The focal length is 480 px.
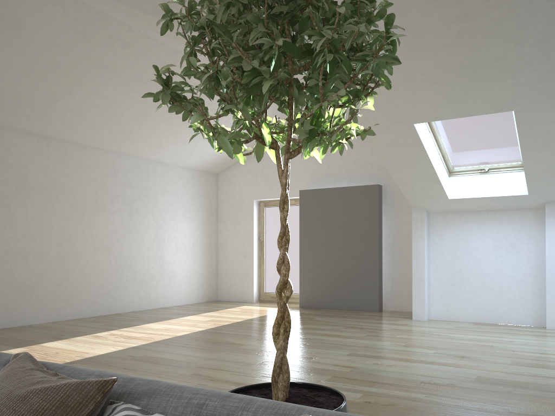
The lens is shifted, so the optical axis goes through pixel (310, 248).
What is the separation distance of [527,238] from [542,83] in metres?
2.83

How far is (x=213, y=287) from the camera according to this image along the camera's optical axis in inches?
411

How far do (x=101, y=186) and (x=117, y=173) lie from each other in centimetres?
42

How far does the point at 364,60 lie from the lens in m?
1.31

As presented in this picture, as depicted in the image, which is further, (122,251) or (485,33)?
(122,251)

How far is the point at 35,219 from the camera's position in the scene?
23.0 feet

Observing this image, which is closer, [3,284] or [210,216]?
[3,284]

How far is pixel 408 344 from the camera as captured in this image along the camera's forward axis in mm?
5417

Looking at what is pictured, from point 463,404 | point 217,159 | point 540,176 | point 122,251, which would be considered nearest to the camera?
point 463,404

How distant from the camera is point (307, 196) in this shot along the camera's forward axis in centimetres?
912

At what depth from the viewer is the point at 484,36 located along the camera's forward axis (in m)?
4.11

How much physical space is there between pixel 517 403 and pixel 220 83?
2963 mm

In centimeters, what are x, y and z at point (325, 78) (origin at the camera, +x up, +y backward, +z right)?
(55, -155, 5)

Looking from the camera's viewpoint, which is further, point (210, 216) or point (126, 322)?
point (210, 216)

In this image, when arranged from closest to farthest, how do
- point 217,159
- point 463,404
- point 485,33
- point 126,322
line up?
point 463,404, point 485,33, point 126,322, point 217,159

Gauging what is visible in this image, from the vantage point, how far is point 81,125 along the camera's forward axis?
7.17 metres

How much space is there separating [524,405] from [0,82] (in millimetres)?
6539

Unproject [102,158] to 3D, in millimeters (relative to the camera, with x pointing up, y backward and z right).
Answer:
(1479, -7999, -3469)

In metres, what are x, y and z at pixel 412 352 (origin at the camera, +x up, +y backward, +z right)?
(-1.08, -4.94, 1.05)

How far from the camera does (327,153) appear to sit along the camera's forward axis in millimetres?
9279

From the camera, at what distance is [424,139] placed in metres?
5.81

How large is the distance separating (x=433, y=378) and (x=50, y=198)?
617cm

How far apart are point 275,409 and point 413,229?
6.61 m
